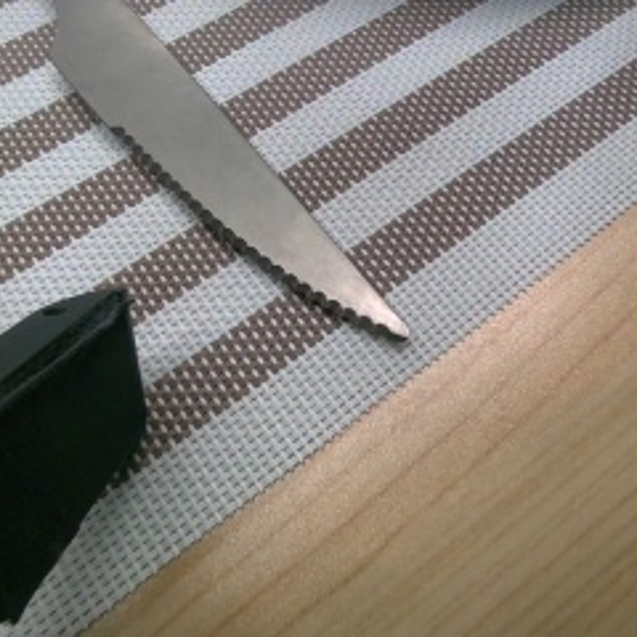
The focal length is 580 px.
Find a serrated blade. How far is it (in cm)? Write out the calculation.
Location: (115, 62)
Opposite edges: (195, 200), (253, 149)
Size in the image = √((253 − 195)² + (200 − 149)²) = 77 px
Actual size ≈ 1.6 cm
Depth = focal length × actual size ÷ size in the image = 580 × 1.6 ÷ 77 = 12.1 cm
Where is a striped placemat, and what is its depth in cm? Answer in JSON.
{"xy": [468, 126], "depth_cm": 11.9}
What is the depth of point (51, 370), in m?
0.07
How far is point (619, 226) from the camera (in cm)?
11.0
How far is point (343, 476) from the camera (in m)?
0.09
